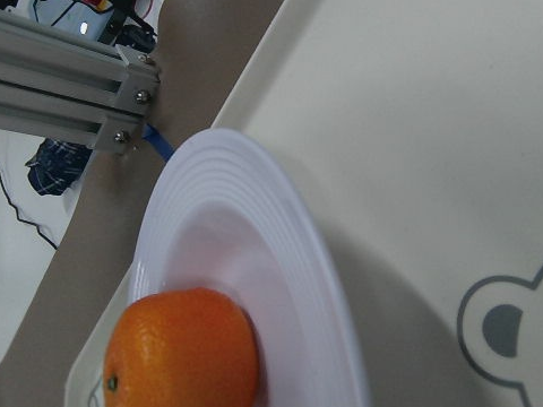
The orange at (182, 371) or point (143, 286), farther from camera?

point (143, 286)

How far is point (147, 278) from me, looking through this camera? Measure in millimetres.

273 millimeters

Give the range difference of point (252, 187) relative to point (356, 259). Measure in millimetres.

-39 millimeters

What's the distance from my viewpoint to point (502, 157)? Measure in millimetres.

178 millimeters

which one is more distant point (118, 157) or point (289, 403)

point (118, 157)

